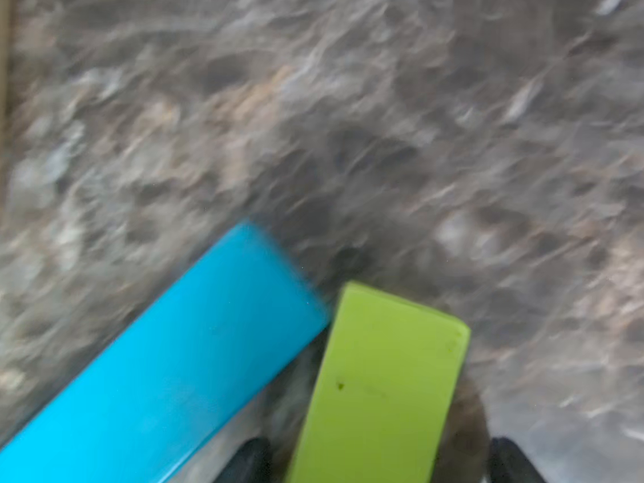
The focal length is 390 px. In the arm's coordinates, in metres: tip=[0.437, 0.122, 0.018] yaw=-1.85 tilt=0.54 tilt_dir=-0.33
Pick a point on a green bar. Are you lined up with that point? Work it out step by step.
Green bar: at (378, 405)
Where the gripper would land: (378, 454)
Error right in the picture ≈ 0.000 m
Error up in the picture ≈ 0.016 m
Picture right, in the arm's axes = (cos(yaw), sin(yaw)) = (cos(-1.85), sin(-1.85)) = (-0.276, -0.961)
Picture up, in the arm's axes = (-sin(yaw), cos(yaw)) = (0.961, -0.276)
Move = error right · picture right + error up · picture up = 0.000 · (-0.276, -0.961) + 0.016 · (0.961, -0.276) = (0.015, -0.004) m
Goal = tip + move = (0.437, 0.122) + (0.015, -0.004) = (0.452, 0.118) m
Length of the move = √(0.015² + (-0.004)²) = 0.016 m
Lined up (within 0.02 m)? 0.016 < 0.02, so yes
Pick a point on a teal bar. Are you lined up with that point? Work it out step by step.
Teal bar: at (142, 405)
Where the gripper would land: (378, 454)
Error right in the picture ≈ -0.052 m
Error up in the picture ≈ 0.014 m
Picture right, in the arm's axes = (cos(yaw), sin(yaw)) = (cos(-1.85), sin(-1.85)) = (-0.276, -0.961)
Picture up, in the arm's axes = (-sin(yaw), cos(yaw)) = (0.961, -0.276)
Move = error right · picture right + error up · picture up = -0.052 · (-0.276, -0.961) + 0.014 · (0.961, -0.276) = (0.028, 0.046) m
Goal = tip + move = (0.437, 0.122) + (0.028, 0.046) = (0.465, 0.168) m
Length of the move = √(0.028² + 0.046²) = 0.054 m
Lined up (within 0.02 m)? 0.054 ≥ 0.02, so no
